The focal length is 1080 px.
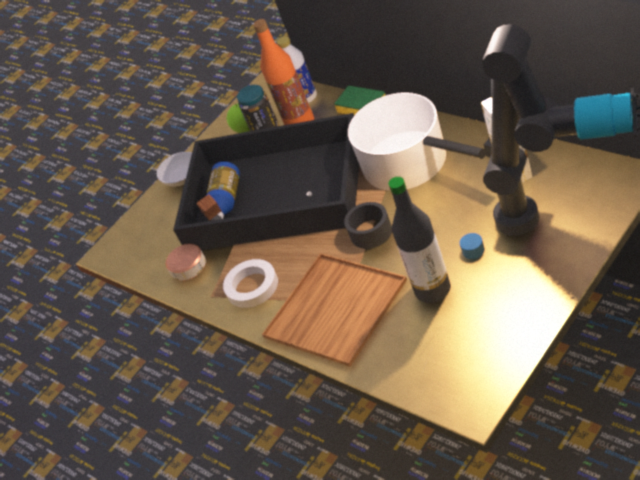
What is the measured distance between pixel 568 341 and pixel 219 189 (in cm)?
97.1

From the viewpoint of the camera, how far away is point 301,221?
7.751 feet

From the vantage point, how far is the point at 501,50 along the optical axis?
186.5cm

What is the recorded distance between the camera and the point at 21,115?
166.95 inches

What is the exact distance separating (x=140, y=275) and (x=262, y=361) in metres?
0.641

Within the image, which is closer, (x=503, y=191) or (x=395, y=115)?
(x=503, y=191)

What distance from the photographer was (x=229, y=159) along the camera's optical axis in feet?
8.669

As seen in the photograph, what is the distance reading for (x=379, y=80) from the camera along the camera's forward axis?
9.286 ft

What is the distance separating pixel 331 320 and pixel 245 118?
25.76 inches

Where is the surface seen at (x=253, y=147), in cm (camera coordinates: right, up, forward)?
(-16.0, 22.3, 260.7)

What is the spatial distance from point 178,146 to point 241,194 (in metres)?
1.306

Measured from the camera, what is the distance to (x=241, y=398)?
115.12 inches

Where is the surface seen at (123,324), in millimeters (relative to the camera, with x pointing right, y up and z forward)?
(-592, -255, 3258)

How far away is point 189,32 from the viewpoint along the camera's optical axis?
4.296m

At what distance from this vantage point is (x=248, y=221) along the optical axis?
237.7 centimetres

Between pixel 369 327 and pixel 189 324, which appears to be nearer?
pixel 369 327
